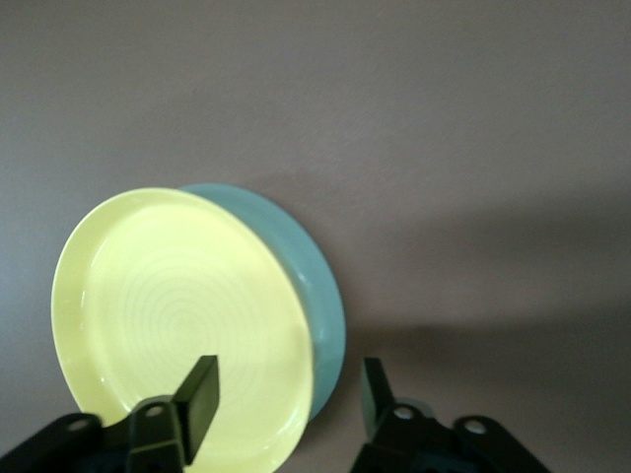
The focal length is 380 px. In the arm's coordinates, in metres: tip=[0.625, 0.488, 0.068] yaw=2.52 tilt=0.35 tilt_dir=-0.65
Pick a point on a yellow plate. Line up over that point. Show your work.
Yellow plate: pixel (165, 283)
Spot straight below the gripper: (329, 335)
Error right in the image ≈ -0.104 m
Error up in the image ≈ 0.024 m
Image right, in the arm's axes = (cos(yaw), sin(yaw)) = (cos(2.52), sin(2.52)) = (-0.813, 0.582)
Image up, in the arm's axes = (-sin(yaw), cos(yaw)) = (-0.582, -0.813)
Move = error right · image right + error up · image up = -0.104 · (-0.813, 0.582) + 0.024 · (-0.582, -0.813) = (0.071, -0.080) m
Target = tip + move = (0.625, 0.488) + (0.071, -0.080) = (0.696, 0.408) m
Distance to move = √(0.071² + (-0.080)²) = 0.107 m
Lined up before the move (within 0.02 m)? 0.107 ≥ 0.02, so no
